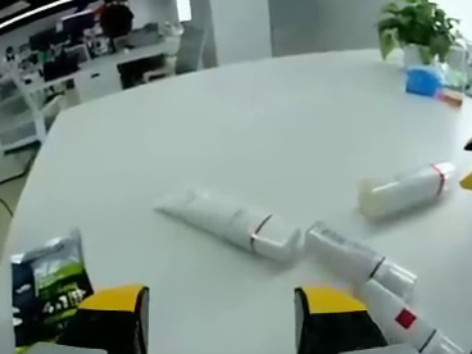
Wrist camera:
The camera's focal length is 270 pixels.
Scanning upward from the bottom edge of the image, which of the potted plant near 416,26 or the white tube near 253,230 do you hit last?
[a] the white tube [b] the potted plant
[b]
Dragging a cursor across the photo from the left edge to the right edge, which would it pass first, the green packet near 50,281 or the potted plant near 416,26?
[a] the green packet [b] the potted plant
[a]
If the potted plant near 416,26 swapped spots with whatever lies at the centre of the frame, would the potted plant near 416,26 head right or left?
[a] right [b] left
[b]
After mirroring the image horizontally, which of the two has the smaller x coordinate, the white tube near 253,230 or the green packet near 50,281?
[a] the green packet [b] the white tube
[b]
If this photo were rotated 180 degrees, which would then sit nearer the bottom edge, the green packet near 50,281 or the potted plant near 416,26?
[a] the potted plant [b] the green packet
[a]
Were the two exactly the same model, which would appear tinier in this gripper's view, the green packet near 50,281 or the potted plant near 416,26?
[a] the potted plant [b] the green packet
[a]
